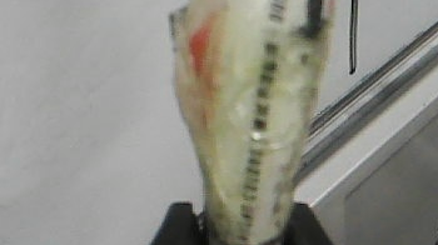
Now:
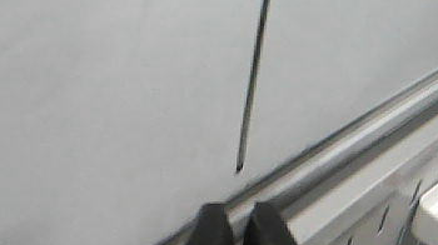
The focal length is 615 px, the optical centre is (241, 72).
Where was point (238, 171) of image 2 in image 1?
[352, 72]
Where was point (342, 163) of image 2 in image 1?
out of view
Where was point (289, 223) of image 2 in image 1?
[409, 92]
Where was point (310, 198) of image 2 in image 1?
[429, 65]
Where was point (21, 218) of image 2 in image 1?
[178, 154]
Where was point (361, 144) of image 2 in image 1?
out of view
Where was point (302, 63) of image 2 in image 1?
out of view
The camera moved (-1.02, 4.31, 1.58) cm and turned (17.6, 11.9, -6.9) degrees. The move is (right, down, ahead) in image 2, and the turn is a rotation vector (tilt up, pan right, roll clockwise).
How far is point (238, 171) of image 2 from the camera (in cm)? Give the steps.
Match in image 1: (352, 72)
Lens distortion: small
Corrected for the turn = (352, 72) rotated by (-17.6, -11.9, 6.9) degrees = (212, 272)
Shift in y = 272 - 171 = 101 px
Pixels from centre = 272 - 72 = 200 px
Depth = (focal length * move down - pixels from centre * move ahead) / shift = (615 * 4.31 - 200 * 1.58) / 101 = (2650.65 - 316) / 101 = 2334.65 / 101 = 23.1 cm
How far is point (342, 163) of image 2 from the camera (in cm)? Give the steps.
Match in image 1: out of view, so can't triangulate
Depth ≈ 28.5 cm
